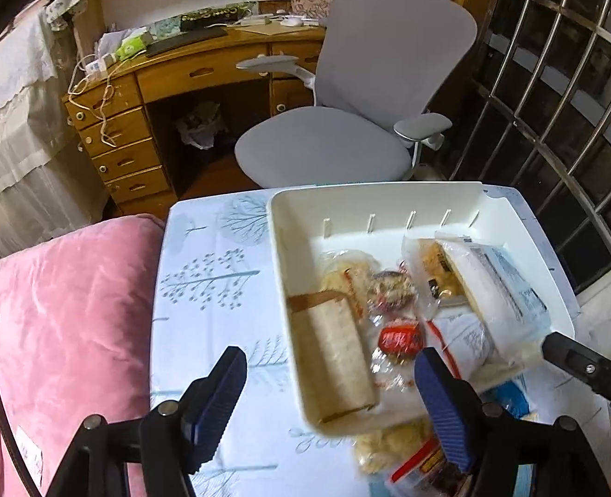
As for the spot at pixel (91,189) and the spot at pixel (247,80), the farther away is the spot at pixel (91,189).
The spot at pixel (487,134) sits 69.8 centimeters from the camera.
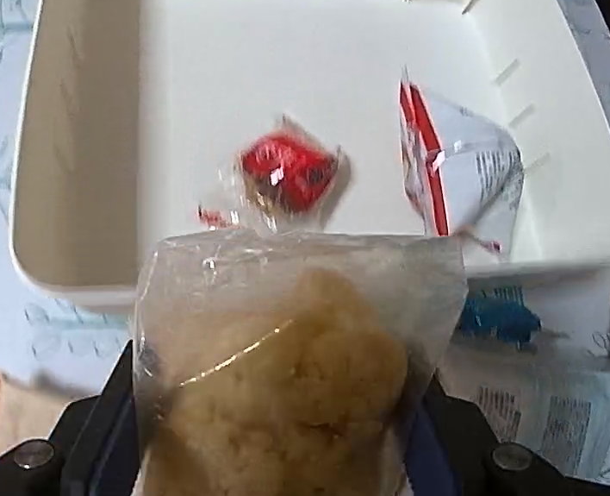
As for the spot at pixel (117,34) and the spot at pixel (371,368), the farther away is the spot at pixel (117,34).
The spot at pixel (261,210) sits 27.4 centimeters from the camera.
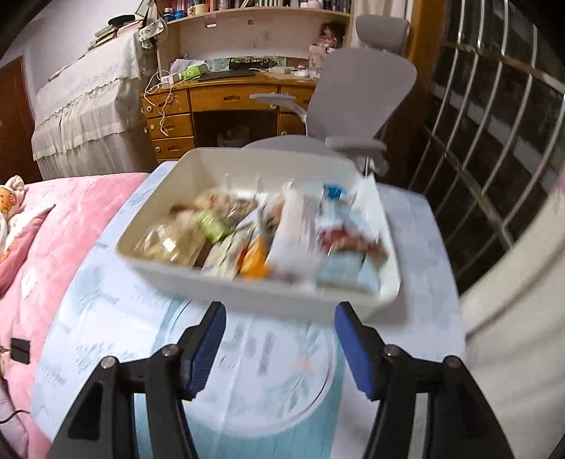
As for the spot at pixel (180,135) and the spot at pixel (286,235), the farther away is the spot at pixel (180,135).
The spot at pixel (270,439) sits 15.7 centimeters from the camera.
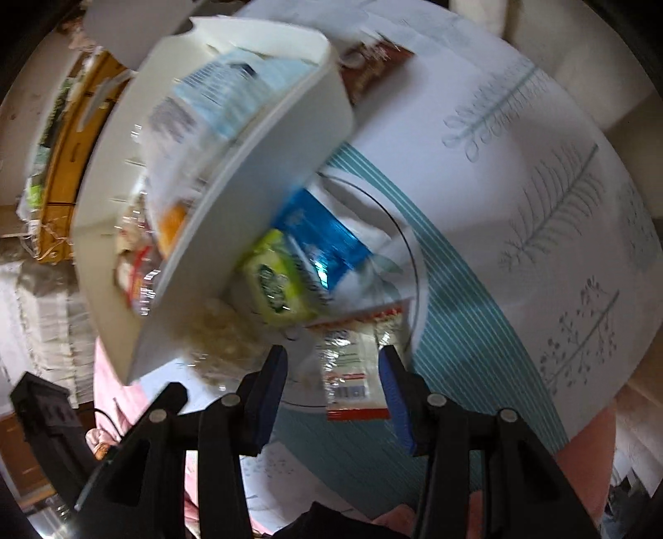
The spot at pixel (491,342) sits 15.0 centimeters from the camera.
